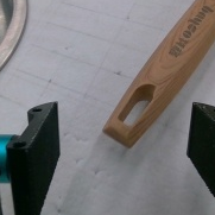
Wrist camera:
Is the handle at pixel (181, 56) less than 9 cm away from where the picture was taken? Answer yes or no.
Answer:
no
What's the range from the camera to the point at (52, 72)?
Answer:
From where the picture was taken, the point at (52, 72) is about 15.2 cm away.
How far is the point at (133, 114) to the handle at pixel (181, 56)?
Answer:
A string stretched from the point at (133, 114) to the handle at pixel (181, 56) would measure 3.8 cm.
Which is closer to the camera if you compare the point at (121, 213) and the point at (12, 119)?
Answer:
In this photo, of the point at (121, 213) and the point at (12, 119), the one closer to the camera is the point at (121, 213).
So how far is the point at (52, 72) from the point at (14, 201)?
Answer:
The segment joining the point at (52, 72) and the point at (14, 201) has a length of 9.2 cm.
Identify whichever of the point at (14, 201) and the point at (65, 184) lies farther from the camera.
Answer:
When the point at (14, 201) and the point at (65, 184) are compared by camera distance, the farther is the point at (65, 184).
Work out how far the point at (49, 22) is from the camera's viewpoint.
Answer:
The point at (49, 22) lies at roughly 16.9 cm from the camera.
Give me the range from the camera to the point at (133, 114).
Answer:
The distance between the lens and the point at (133, 114) is 13.7 cm.
